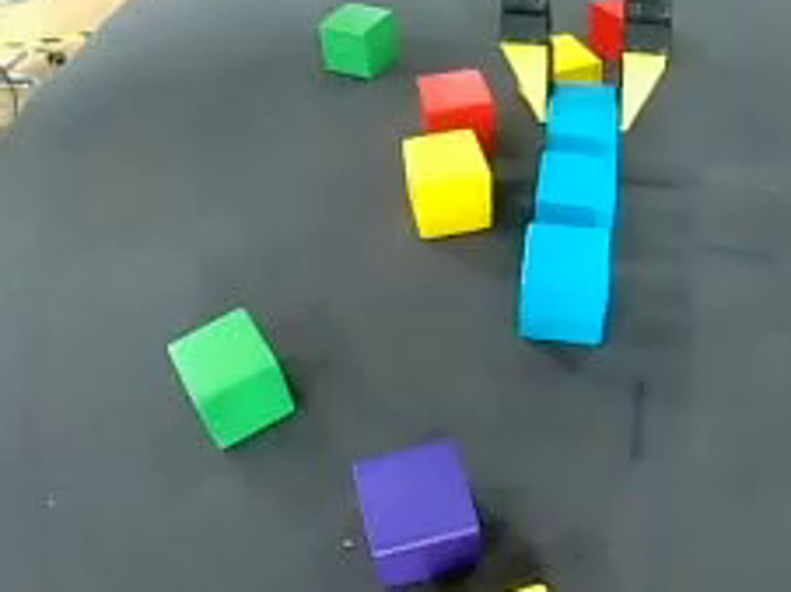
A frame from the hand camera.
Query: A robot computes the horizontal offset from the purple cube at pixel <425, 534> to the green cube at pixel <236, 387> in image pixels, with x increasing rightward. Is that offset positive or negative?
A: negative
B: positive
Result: A
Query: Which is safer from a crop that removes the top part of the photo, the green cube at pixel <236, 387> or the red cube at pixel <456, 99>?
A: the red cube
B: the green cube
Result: B
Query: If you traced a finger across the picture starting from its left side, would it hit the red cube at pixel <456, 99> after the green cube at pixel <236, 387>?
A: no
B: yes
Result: B
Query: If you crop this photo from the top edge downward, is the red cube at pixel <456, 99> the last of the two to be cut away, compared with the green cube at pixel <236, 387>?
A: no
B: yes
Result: A
